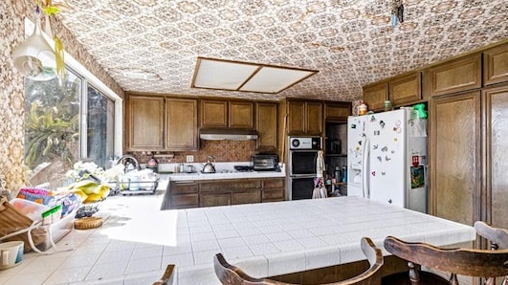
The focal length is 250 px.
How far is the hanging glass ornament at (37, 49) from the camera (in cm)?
107.6
